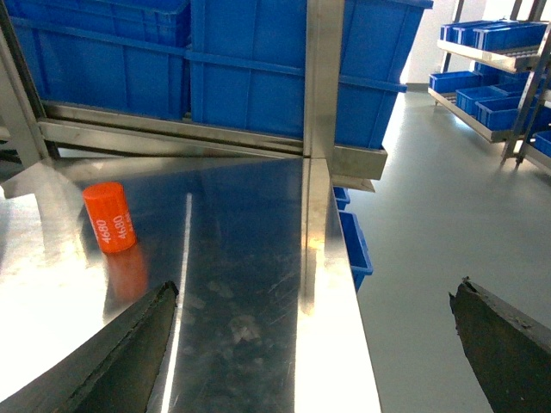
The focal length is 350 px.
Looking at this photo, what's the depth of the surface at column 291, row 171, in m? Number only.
0.699
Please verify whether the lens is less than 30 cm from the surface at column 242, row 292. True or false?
false
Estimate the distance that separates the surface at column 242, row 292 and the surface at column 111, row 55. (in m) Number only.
0.688
